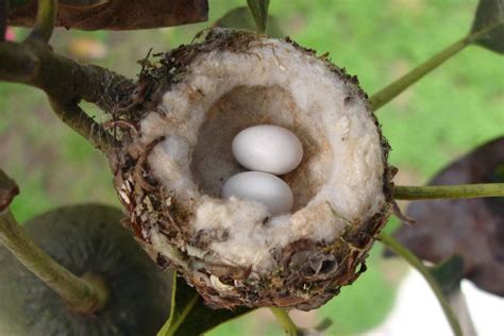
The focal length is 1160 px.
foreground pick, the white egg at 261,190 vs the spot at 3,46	spot at 3,46
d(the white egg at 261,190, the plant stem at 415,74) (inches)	1.7
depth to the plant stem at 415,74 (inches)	9.0
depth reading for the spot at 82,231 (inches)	9.2
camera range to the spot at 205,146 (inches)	8.6
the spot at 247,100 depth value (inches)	8.6
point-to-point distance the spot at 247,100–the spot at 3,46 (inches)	2.3
